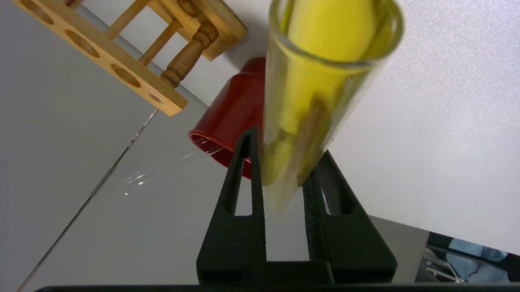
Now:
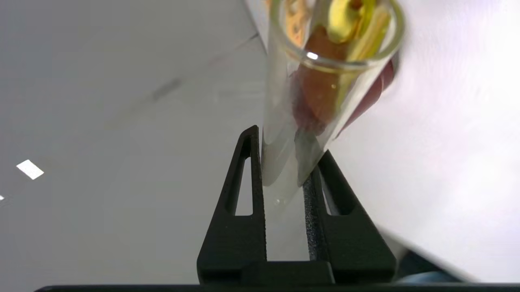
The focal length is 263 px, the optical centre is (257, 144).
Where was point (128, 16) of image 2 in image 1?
[29, 129]
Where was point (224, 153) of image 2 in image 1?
[196, 211]
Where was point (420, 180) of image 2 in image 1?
[396, 172]
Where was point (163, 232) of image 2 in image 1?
out of view
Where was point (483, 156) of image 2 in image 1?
[438, 136]
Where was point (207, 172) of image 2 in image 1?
[187, 238]
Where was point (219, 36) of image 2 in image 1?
[138, 103]
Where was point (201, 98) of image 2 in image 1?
[146, 171]
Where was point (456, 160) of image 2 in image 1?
[416, 146]
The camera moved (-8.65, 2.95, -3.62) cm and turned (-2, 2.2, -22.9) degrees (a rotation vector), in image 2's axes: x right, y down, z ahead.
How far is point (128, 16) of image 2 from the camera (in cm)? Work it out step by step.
Match in image 1: (29, 129)
Lens distortion: small
Without the rotation = (29, 129) rotated by (2, -2.2, 22.9) degrees = (36, 26)
Shift in x = 36 - 128 = -92 px
Pixels from centre = 36 - 257 = -221 px
Depth = (focal length · move right - pixels from centre · move ahead) / shift = (263 · (-8.65) - (-221) · (-3.62)) / (-92) = (-2274.95 - 800.02) / (-92) = -3074.97 / (-92) = 33.4 cm
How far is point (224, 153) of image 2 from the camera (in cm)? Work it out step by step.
Match in image 1: (196, 211)
Lens distortion: small
Without the rotation = (196, 211) rotated by (2, -2.2, 22.9) degrees = (166, 171)
Shift in x = 166 - 224 = -58 px
Pixels from centre = 166 - 257 = -91 px
Depth = (focal length · move right - pixels from centre · move ahead) / shift = (263 · (-8.65) - (-91) · (-3.62)) / (-58) = (-2274.95 - 329.42) / (-58) = -2604.37 / (-58) = 44.9 cm
